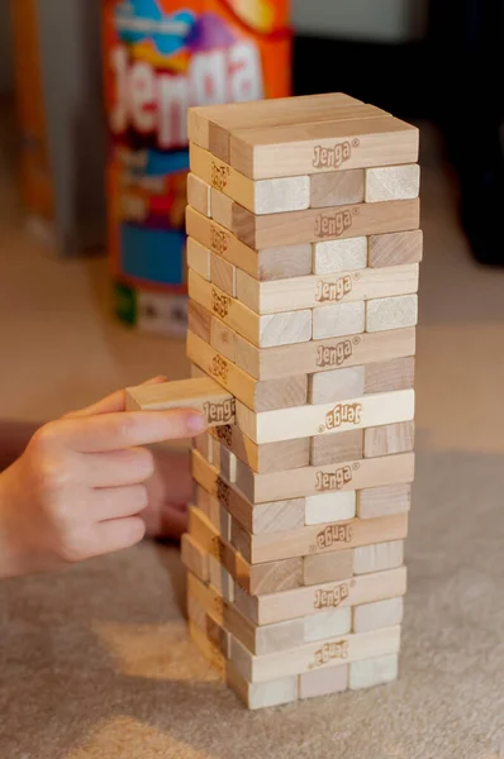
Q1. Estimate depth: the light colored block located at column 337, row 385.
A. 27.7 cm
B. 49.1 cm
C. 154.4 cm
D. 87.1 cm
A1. D.

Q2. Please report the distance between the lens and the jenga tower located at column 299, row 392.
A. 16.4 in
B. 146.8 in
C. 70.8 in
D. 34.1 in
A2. D.

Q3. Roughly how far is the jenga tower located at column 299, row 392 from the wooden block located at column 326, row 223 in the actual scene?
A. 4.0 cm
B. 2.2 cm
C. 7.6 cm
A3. C.

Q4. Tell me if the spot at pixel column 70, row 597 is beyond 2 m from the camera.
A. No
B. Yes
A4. A.

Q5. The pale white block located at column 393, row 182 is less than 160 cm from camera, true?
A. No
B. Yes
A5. B.

